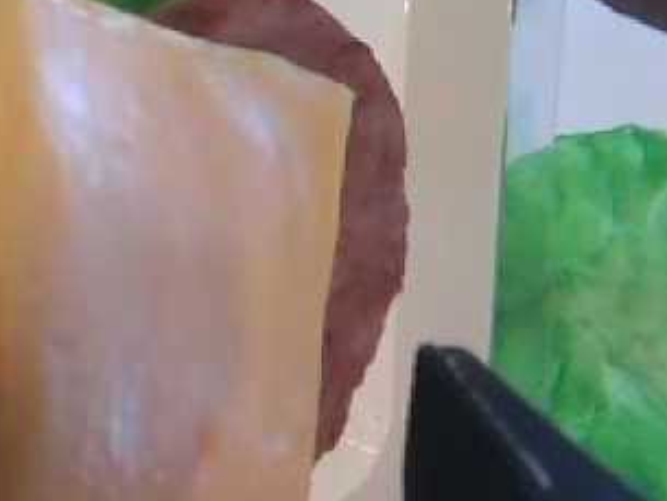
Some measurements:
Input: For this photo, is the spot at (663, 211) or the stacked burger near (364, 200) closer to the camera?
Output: The stacked burger near (364, 200)
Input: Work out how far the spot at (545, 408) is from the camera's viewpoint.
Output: About 0.350 metres
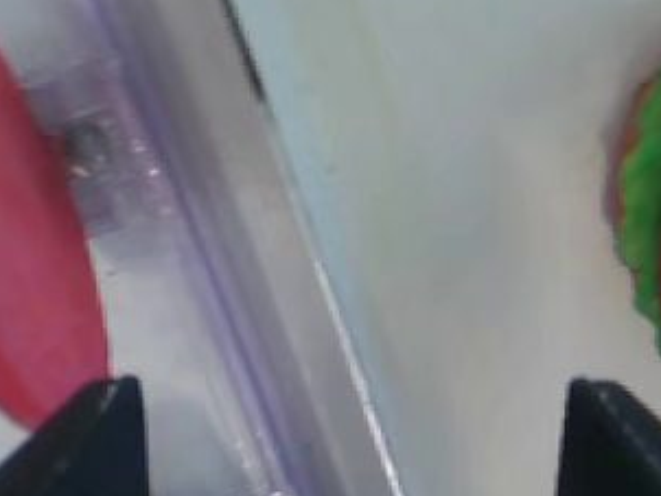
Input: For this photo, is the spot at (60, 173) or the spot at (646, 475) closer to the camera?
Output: The spot at (646, 475)
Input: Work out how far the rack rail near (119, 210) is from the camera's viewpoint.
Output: About 0.240 metres
